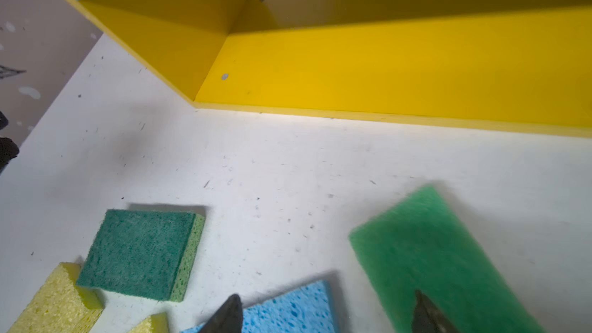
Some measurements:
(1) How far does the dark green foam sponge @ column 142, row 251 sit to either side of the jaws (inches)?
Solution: left 6.7
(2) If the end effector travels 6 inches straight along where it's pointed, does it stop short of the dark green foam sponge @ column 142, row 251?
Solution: No
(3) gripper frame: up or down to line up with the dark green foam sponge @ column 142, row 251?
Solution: down
